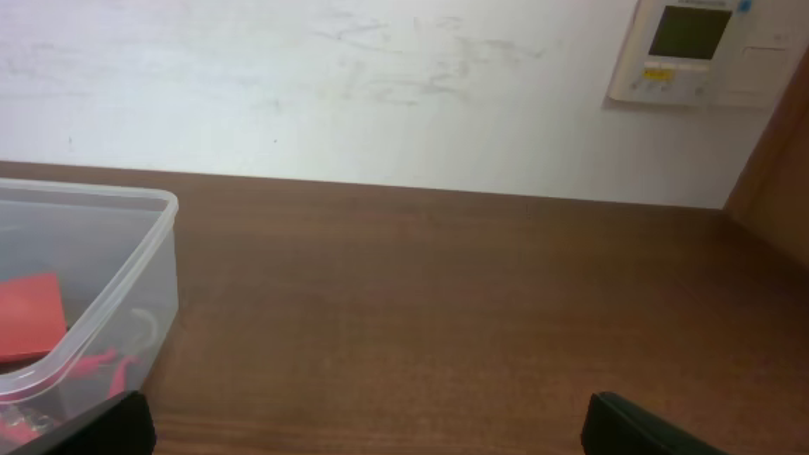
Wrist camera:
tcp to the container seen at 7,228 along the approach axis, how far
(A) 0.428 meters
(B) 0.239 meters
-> B
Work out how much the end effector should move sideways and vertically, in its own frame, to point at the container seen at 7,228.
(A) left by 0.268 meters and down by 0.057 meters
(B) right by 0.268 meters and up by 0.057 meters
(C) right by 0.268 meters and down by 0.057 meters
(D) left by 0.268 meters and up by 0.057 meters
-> A
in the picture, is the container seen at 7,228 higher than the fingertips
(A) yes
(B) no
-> A
